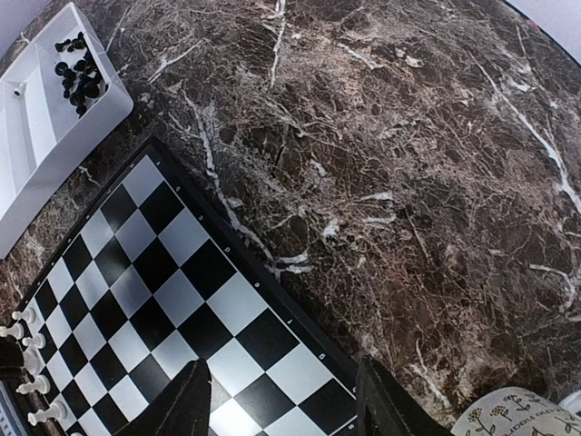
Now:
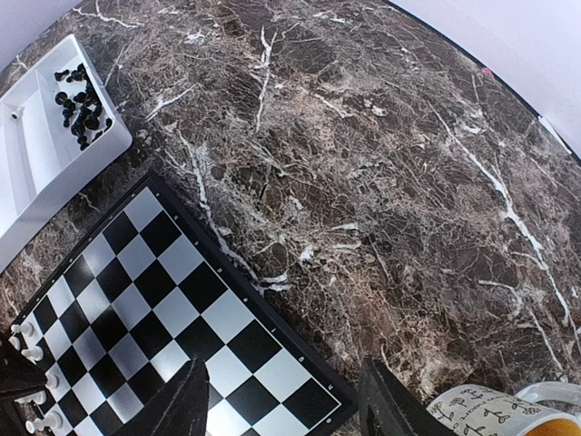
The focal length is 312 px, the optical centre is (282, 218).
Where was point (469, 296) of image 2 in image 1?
[519, 283]
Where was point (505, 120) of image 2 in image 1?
[555, 78]
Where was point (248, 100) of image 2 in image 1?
[261, 53]
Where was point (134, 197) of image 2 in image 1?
[133, 167]
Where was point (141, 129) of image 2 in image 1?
[143, 92]
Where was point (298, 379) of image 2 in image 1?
[317, 379]
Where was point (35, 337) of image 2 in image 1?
[38, 323]
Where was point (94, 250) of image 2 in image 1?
[93, 228]
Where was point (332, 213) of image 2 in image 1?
[362, 180]
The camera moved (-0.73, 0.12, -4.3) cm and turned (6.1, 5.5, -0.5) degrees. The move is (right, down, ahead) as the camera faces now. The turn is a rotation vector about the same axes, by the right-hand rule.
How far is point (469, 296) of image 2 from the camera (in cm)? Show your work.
Match in image 1: (519, 283)
Lens distortion: too large to triangulate
Depth by eye ≈ 23.4 cm
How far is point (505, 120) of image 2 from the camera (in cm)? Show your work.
Match in image 1: (555, 78)
Lens distortion: too large to triangulate
Depth by eye ≈ 28.3 cm
